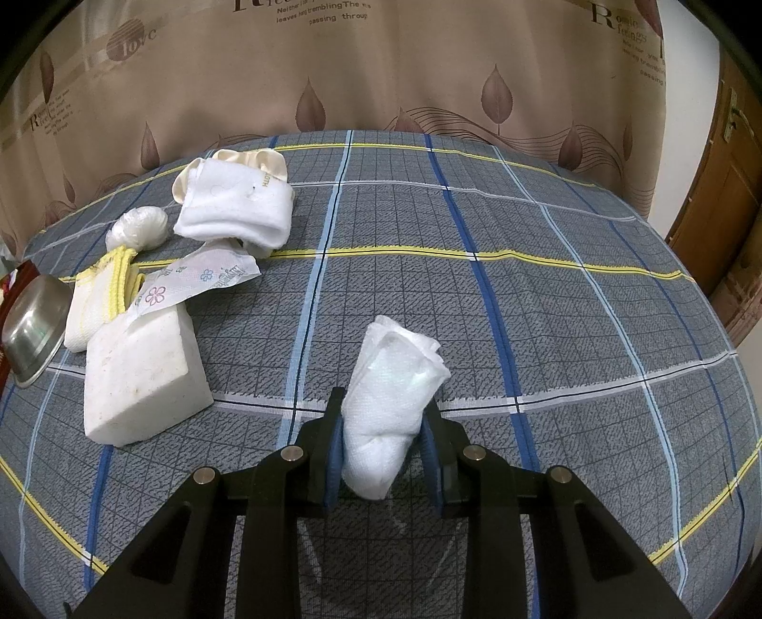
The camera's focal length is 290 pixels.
If the white cloth near (400, 370) were picked up and set down at the white foam block near (144, 373), which way would it have moved across the image: left or right? Answer: left
Looking at the gripper camera image, is the white cloth near (400, 370) wider than 7 centimetres? Answer: nope
